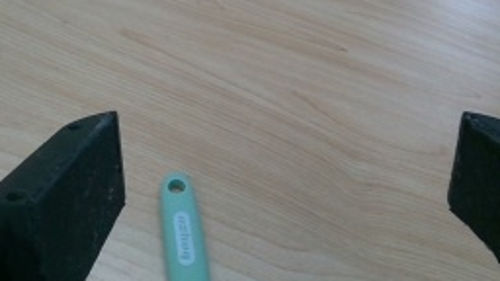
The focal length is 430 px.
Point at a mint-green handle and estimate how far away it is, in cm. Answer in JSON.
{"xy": [186, 258], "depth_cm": 17.9}
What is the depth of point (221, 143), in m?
0.232
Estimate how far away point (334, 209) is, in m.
0.217
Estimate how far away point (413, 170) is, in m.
0.242
